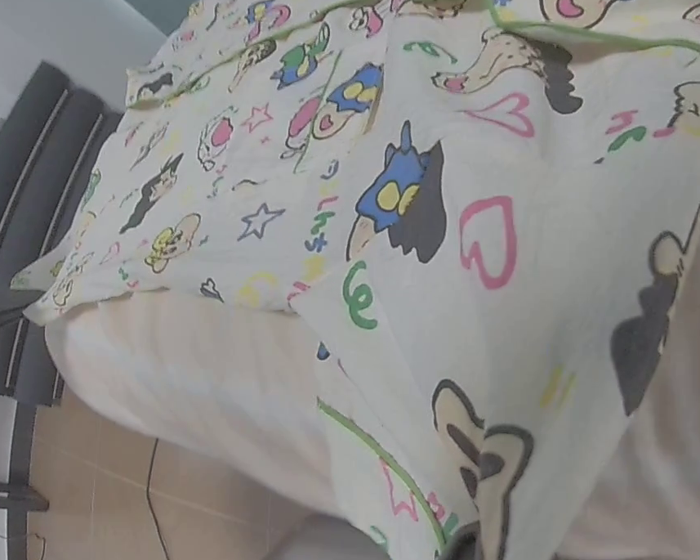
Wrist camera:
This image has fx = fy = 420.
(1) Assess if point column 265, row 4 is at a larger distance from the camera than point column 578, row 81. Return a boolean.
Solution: true
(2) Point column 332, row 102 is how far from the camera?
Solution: 211 mm
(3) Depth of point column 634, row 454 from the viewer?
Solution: 96 mm
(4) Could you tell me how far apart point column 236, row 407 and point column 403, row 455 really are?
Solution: 114 mm
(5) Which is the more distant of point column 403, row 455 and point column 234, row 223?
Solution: point column 234, row 223
